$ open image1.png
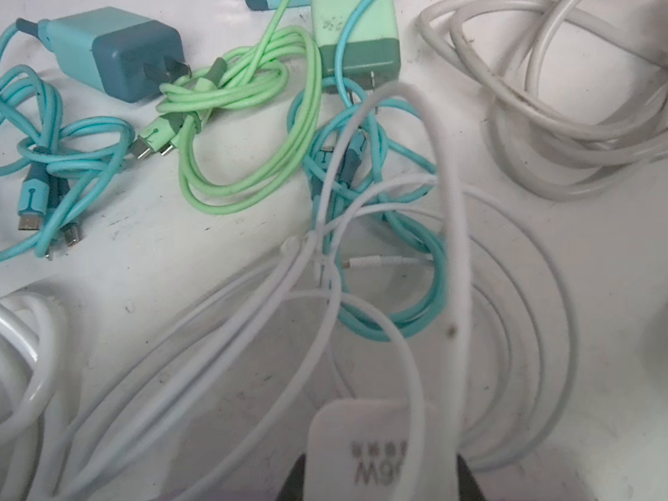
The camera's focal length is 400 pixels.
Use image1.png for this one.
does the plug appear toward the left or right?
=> left
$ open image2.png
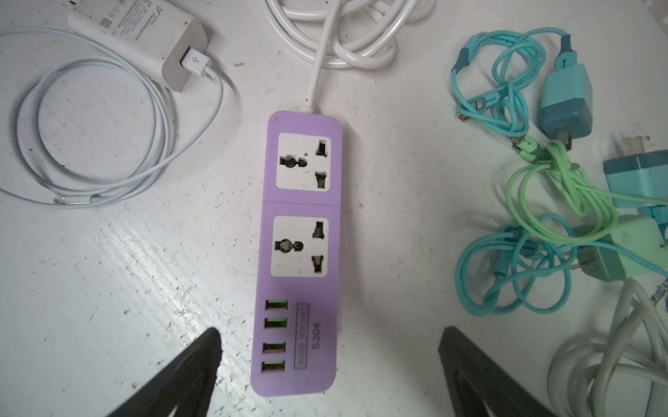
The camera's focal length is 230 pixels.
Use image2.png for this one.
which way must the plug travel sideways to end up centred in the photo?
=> left
